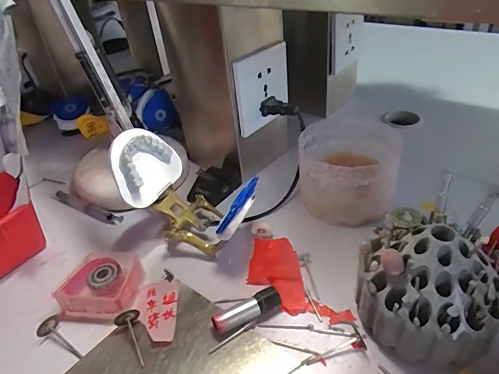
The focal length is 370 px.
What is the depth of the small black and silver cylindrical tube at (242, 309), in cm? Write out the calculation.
Opposite edges: (214, 328), (279, 294)
True size ≈ 6.0 cm
Size in pixels = √((279 - 214)² + (328 - 294)²) = 73 px
Depth = focal length × true size / size in pixels = 370 × 6.0 / 73 = 30.4 cm
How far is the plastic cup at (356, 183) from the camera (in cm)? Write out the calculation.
Opposite edges: (350, 119), (350, 225)
True size ≈ 11.6 cm
Size in pixels = 225 - 119 = 106 px
Depth = focal length × true size / size in pixels = 370 × 11.6 / 106 = 40.5 cm
